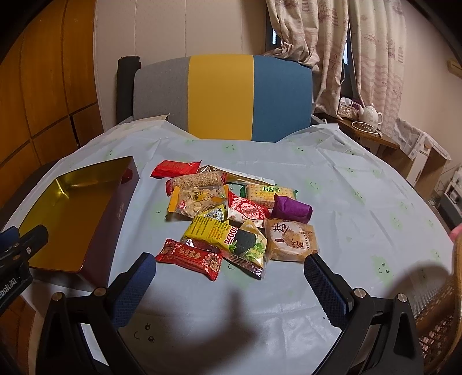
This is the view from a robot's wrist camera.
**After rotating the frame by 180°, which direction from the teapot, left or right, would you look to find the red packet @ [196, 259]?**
right

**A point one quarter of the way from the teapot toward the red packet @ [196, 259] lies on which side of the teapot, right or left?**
left

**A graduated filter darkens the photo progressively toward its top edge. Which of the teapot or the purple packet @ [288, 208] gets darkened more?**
the teapot

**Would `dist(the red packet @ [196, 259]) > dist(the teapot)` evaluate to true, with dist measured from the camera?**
no

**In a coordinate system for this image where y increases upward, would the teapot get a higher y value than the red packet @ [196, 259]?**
yes

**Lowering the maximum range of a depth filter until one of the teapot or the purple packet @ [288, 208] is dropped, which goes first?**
the teapot

